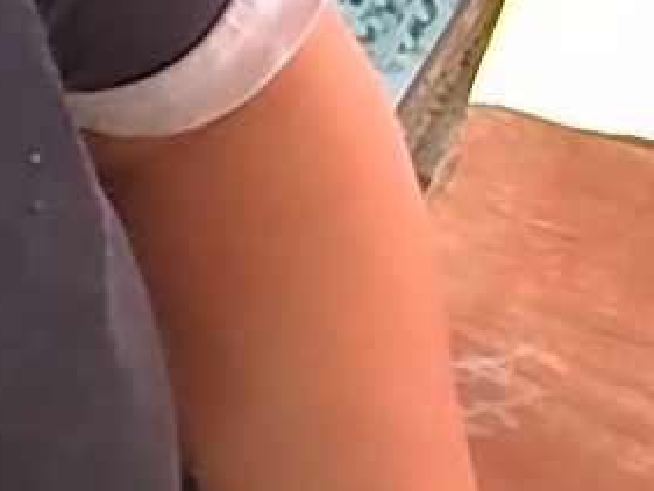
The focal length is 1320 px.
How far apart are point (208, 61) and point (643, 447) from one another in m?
0.32

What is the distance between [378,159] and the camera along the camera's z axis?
32.0 centimetres

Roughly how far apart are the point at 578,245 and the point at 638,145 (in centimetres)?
5.4

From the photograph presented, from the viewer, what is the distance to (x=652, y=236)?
1.840 ft

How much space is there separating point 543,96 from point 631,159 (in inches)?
2.11

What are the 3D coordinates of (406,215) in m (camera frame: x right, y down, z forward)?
(0.020, -0.008, 0.332)

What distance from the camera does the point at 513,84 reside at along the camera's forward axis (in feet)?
1.98

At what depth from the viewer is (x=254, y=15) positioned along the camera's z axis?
27.4 centimetres

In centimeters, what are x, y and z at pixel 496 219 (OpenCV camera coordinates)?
(7.4, -1.1, 57.2)

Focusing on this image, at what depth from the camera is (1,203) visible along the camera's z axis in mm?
162

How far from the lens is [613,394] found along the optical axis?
53.7cm

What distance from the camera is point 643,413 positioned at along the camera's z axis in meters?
0.53

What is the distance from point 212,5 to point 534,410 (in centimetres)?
31.7

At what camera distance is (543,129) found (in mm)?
584

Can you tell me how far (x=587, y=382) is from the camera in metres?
0.54

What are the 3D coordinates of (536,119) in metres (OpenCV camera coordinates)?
(0.094, -0.057, 0.586)
